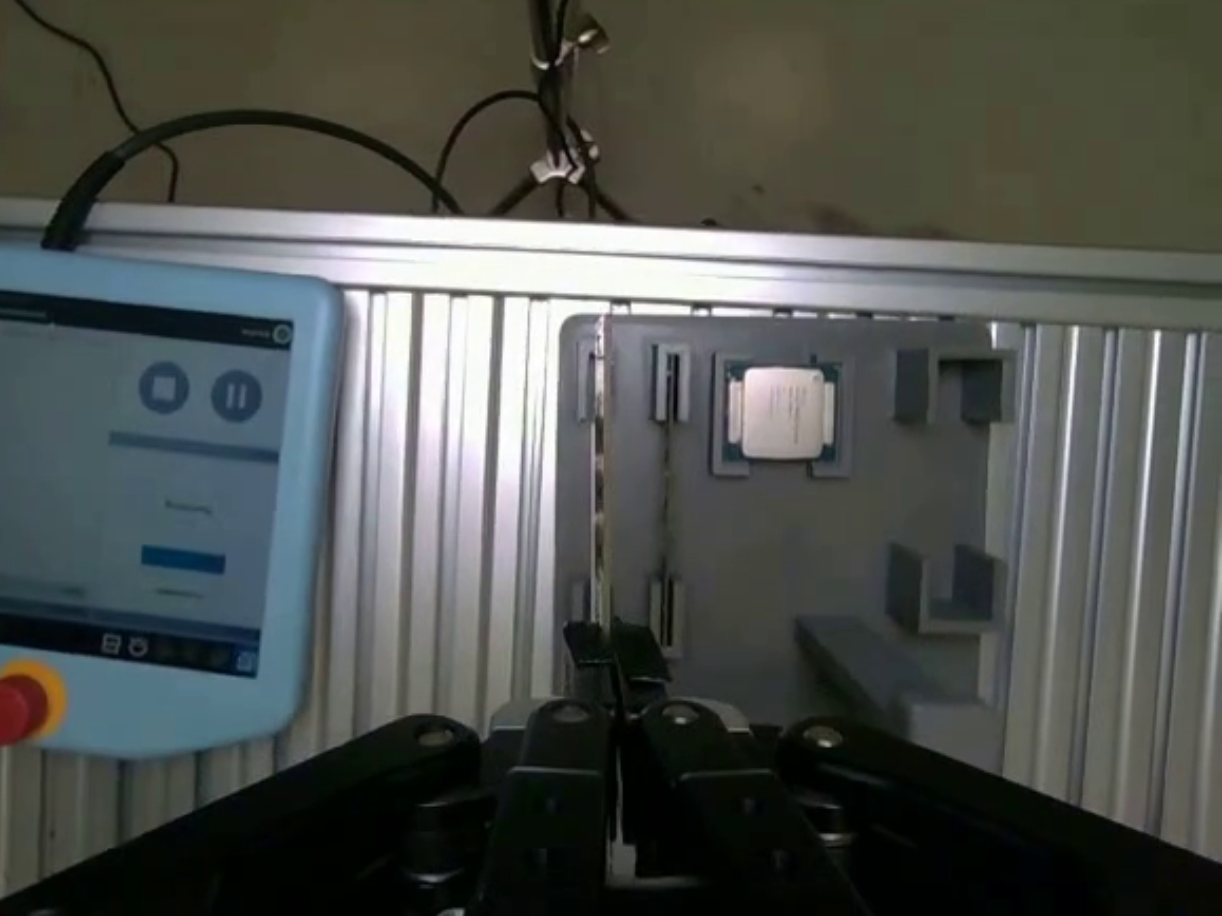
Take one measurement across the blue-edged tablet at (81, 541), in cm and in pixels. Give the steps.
Actual size ≈ 22.5 cm
Endpoints: (60, 748), (110, 259)
Size in pixels = √((110 − 60)² + (748 − 259)²) = 492 px
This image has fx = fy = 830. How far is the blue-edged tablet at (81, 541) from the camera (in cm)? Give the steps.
Distance = focal length × actual size / size in pixels = 830 × 22.5 / 492 = 38.0 cm
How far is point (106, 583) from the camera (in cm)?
38.1
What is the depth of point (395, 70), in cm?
122.1
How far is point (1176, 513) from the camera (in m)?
0.406
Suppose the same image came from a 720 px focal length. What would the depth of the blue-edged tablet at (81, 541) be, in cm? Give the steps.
Distance = focal length × actual size / size in pixels = 720 × 22.5 / 492 = 32.9 cm
